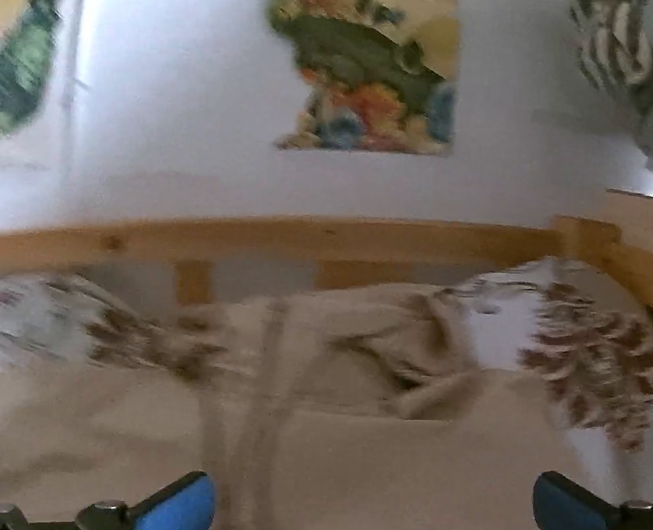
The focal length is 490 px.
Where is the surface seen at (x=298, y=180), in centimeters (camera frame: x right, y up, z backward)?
(-3.9, 11.6, -67.1)

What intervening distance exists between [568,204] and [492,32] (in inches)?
10.93

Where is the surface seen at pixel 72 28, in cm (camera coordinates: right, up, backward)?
(-38.9, 37.6, -62.3)

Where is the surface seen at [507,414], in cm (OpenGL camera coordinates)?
(13.5, -10.9, -34.0)

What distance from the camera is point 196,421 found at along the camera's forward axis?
42.8cm

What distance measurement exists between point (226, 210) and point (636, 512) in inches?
25.52

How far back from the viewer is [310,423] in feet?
1.26

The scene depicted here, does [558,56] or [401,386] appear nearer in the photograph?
[401,386]

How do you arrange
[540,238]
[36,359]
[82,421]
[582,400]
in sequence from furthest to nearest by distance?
[540,238] → [36,359] → [82,421] → [582,400]

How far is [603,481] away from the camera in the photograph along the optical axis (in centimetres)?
31.2

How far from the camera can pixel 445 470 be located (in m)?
0.34

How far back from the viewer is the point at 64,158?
0.66m

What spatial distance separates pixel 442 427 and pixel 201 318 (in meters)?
0.30

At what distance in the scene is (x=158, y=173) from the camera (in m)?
0.67

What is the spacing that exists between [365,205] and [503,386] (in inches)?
14.77

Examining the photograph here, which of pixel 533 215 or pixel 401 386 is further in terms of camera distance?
pixel 533 215

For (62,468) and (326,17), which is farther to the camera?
(326,17)

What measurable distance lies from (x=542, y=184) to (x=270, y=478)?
0.55 metres

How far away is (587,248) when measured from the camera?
0.59m

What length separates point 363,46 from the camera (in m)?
0.64

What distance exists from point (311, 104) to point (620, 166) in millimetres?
467

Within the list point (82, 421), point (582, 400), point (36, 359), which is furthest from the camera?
point (36, 359)

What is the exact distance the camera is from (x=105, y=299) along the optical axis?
0.63m
